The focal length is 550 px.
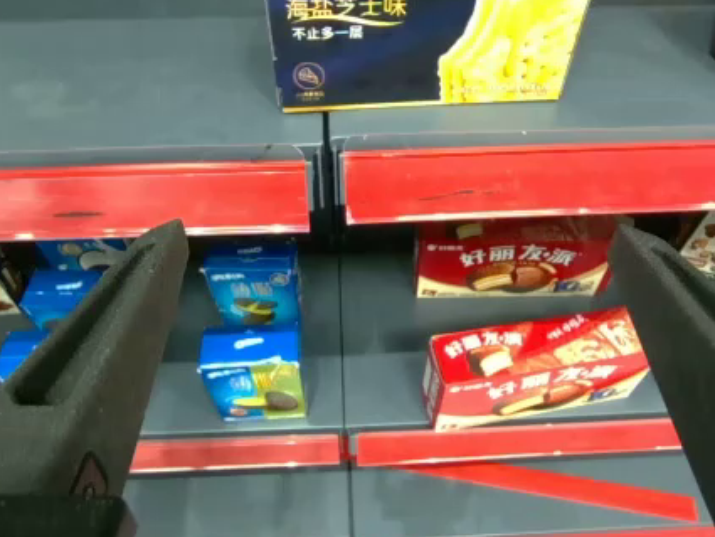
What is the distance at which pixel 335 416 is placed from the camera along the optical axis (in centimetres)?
58.0

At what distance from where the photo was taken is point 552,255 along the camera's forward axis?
60.6 centimetres

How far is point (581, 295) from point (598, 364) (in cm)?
17.4

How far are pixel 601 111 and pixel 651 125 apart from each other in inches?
0.97

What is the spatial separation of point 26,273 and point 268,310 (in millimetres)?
298

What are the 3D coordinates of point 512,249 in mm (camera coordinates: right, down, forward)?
(172, -20, 602)

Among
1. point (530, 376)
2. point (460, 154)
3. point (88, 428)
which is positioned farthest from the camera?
point (530, 376)

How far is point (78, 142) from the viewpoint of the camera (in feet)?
0.87

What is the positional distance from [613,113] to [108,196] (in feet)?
0.83

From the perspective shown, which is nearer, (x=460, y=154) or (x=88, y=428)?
(x=88, y=428)

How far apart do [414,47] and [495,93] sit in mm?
50

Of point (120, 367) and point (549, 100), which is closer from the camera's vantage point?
point (120, 367)

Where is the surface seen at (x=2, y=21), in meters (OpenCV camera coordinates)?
(-0.228, -0.160, 0.348)

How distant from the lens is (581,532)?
83.2cm

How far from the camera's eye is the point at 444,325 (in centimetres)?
63.9

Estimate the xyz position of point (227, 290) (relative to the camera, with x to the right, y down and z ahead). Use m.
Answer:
(-0.132, 0.023, 0.563)

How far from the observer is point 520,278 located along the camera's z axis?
63.9 cm

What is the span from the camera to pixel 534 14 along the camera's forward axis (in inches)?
9.39

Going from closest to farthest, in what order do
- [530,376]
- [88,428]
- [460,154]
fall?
[88,428] < [460,154] < [530,376]

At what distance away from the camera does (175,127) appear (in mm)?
271

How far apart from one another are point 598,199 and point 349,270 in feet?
1.44

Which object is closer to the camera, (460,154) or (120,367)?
(120,367)

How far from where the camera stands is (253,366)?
48.3 centimetres
